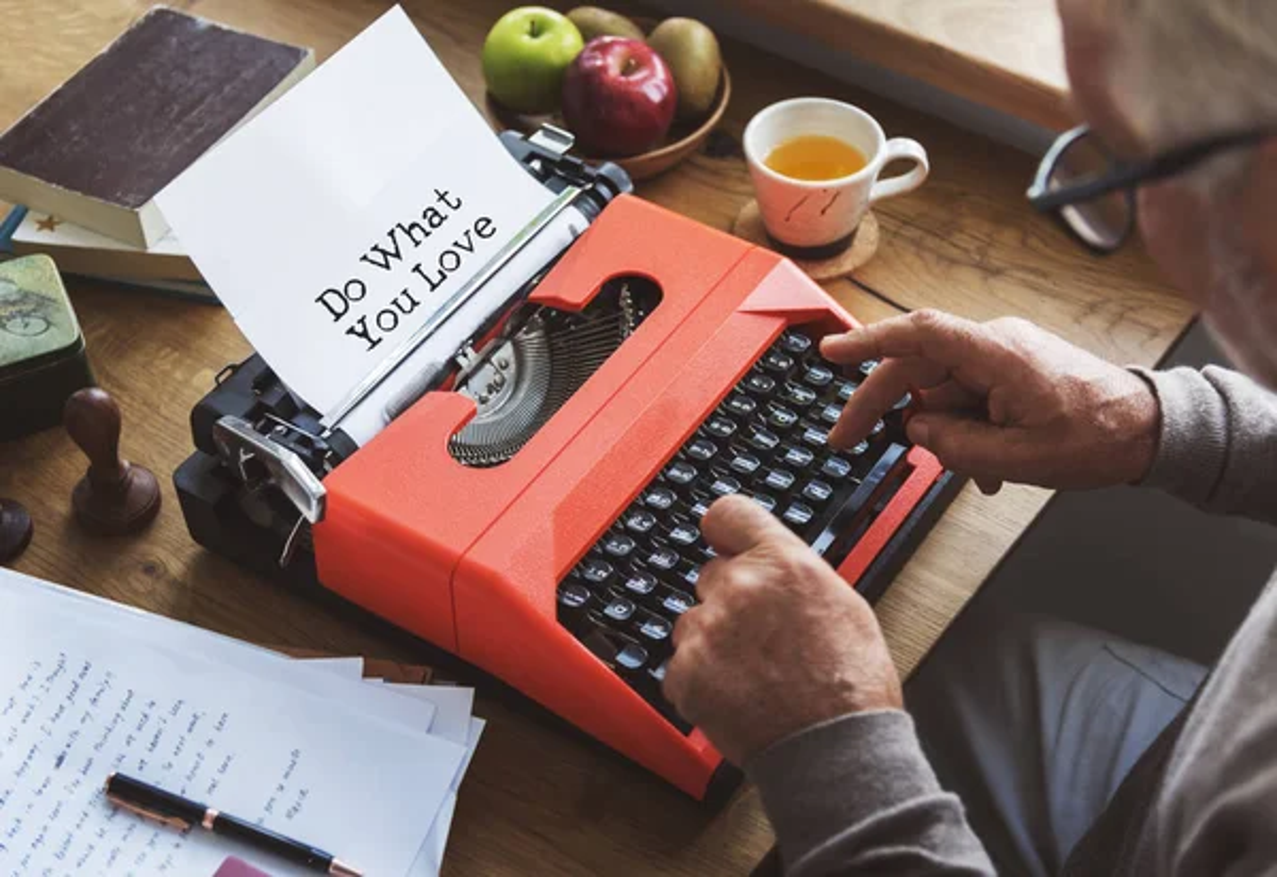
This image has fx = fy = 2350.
the wooden saucer at <814, 267> camera distance = 1.5 meters.
sensor-to-typewriter keyboard at <716, 467> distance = 1.3 meters.
the eyeglasses at <1112, 181> camera range = 1.0 meters.
true distance the typewriter keyboard at <716, 467> to the surface at <901, 120> = 0.4 meters.
the wooden fruit bowl at <639, 162> depth value = 1.5 meters.
